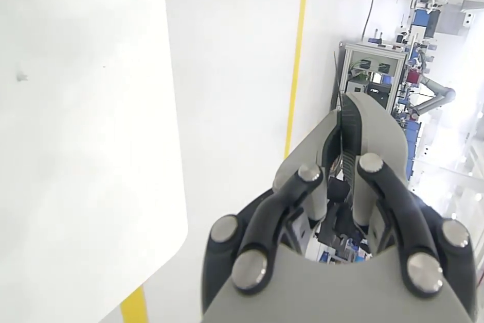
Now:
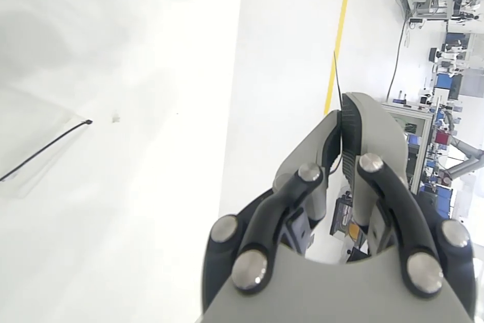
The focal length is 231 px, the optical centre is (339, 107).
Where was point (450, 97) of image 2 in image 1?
[426, 35]
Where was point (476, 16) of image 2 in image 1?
out of view
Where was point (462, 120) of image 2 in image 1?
[435, 59]
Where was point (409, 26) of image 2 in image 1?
out of view
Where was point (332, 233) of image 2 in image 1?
hidden
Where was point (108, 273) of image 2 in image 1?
[73, 223]
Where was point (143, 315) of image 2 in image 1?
[122, 251]
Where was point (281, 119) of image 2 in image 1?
[249, 62]
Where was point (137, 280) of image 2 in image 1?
[107, 225]
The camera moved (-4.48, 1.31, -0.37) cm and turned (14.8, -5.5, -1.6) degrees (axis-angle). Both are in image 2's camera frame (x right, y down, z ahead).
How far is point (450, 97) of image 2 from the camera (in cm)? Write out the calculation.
Match in image 1: (426, 35)
Lens distortion: small
Without the rotation = (426, 35) rotated by (-14.8, 5.5, 1.6) degrees = (449, 98)
Shift in x = 449 - 450 = -1 px, too small to triangulate
Depth: about 588.0 cm
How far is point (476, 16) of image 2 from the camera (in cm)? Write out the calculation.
Match in image 1: out of view, so can't triangulate
Depth: about 458.0 cm
